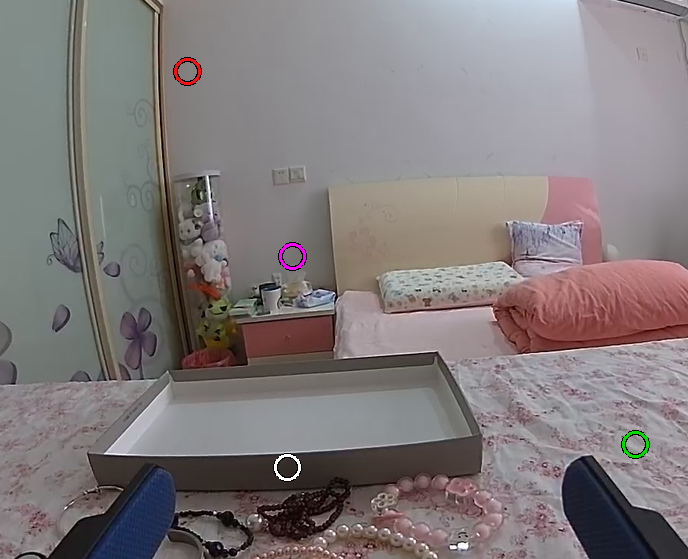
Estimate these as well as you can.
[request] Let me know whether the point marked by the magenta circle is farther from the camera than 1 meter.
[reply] Yes.
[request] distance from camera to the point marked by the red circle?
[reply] 2.34 meters.
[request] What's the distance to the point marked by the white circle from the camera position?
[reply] 0.32 meters.
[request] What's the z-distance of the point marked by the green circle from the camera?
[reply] 0.32 meters.
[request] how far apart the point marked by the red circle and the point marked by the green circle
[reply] 2.66 meters.
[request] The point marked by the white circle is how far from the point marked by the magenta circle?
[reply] 2.20 meters.
